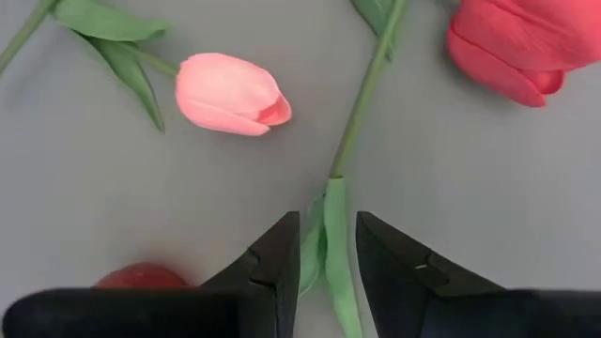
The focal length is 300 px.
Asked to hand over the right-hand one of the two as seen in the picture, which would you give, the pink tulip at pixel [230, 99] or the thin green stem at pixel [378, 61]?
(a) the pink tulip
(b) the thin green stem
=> (b)
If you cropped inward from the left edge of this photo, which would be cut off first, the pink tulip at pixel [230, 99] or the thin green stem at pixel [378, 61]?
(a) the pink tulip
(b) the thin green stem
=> (a)
